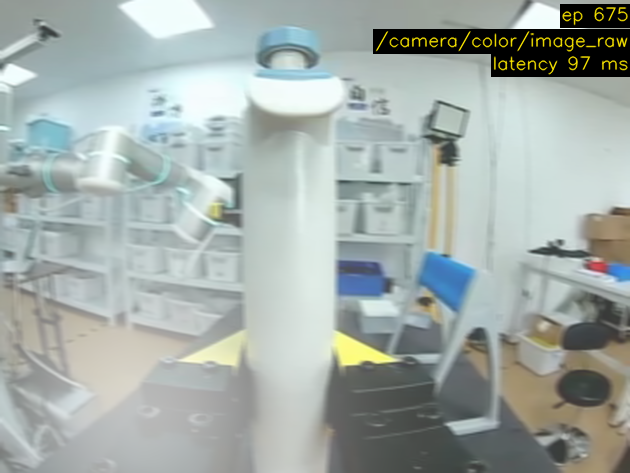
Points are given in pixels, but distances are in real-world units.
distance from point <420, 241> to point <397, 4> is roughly 6 ft
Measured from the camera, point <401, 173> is 7 ft away.
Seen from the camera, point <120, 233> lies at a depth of 9 ft.
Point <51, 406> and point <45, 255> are 8 ft apart.
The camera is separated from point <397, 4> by 6 ft.
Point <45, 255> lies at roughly 8 ft from the camera.
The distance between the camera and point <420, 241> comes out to 7 ft.
